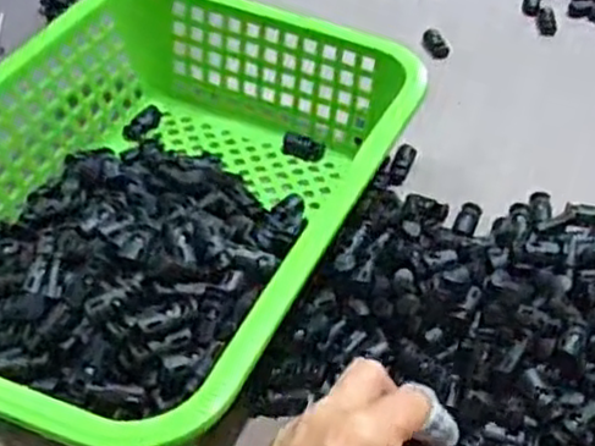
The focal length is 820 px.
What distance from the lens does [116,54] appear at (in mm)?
561

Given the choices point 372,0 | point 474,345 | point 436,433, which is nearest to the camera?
point 436,433

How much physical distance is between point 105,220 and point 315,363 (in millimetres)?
136

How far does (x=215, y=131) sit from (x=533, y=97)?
0.753ft

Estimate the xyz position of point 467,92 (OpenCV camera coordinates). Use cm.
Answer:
(12.5, -9.6, 59.9)

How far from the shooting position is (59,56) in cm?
51.7

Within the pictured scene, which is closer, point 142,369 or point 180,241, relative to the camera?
point 142,369

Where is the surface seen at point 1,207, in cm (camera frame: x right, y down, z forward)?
(-16.2, -0.8, 49.6)

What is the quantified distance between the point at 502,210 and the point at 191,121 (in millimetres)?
218

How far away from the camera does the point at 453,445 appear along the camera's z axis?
0.384m

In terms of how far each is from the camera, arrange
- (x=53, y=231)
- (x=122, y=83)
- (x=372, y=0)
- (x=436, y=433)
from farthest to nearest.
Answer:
(x=372, y=0), (x=122, y=83), (x=53, y=231), (x=436, y=433)

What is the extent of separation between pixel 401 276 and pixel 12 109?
237mm

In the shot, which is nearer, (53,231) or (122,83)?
(53,231)

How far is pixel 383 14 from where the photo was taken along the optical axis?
659mm

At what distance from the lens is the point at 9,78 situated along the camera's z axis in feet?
1.603

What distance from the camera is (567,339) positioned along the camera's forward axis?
0.406 metres

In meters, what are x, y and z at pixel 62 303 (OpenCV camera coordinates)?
(-0.109, 0.039, 0.414)

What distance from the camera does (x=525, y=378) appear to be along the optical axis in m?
0.397

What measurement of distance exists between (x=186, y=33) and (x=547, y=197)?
0.850 ft

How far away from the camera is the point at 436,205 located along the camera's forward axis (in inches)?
19.78

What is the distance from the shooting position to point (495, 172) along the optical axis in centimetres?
53.7

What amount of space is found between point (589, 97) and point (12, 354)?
422mm

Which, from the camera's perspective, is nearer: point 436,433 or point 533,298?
point 436,433
